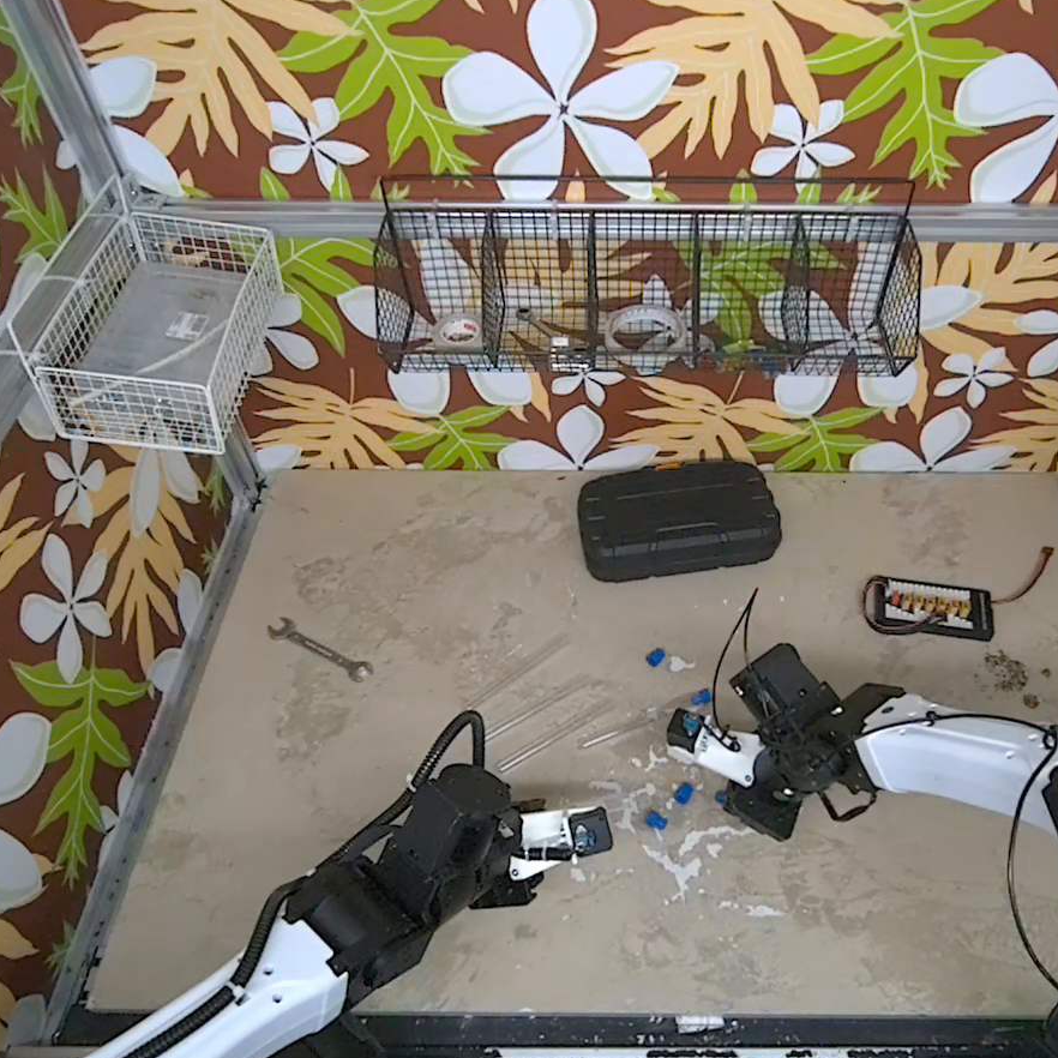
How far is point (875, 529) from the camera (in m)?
1.18
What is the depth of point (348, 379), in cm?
114.5
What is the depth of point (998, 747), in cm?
56.5
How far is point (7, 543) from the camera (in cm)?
78.2
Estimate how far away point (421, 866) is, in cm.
61.4
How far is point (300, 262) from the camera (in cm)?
100.9
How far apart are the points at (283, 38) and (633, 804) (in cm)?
82.6
